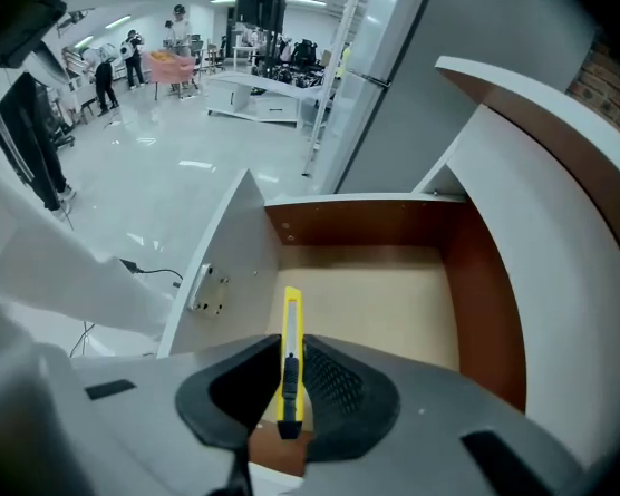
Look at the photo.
Q1. what depth is the spot at (418, 135) at
Tell me briefly.
A1. It's about 36.7 centimetres away.

Q2. Which is closer to where the photo was taken from, the spot at (415, 234) or the spot at (291, 137)? Tell me briefly.
A2. Looks like the spot at (415, 234).

Q3. Distance from camera: which is greater, the spot at (178, 338) or the spot at (428, 302)? Tell me briefly.
A3. It would be the spot at (428, 302).

Q4. Depth to the spot at (320, 244), please. Tell me briefly.
A4. I'd say 29.2 centimetres.

